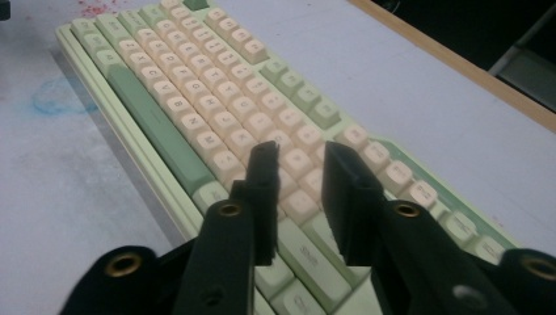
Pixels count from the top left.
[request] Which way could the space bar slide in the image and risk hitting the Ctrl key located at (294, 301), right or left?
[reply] right
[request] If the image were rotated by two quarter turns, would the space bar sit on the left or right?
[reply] right
